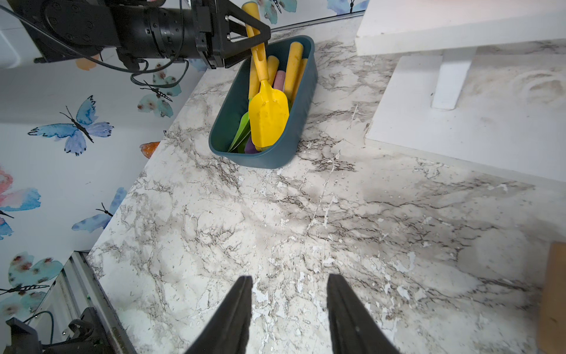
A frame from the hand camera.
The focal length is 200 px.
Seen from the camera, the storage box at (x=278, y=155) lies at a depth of 29.9 centimetres.
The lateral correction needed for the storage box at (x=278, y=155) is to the left.
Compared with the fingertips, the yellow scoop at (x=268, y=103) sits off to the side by 2.9 centimetres left.
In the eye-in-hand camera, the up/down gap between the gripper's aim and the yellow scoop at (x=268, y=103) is 4.0 centimetres up.
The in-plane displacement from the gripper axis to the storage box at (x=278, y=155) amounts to 1.1 centimetres left and 2.1 centimetres down.
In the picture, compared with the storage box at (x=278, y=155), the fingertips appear lower.
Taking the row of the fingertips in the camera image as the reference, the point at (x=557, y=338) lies below it.
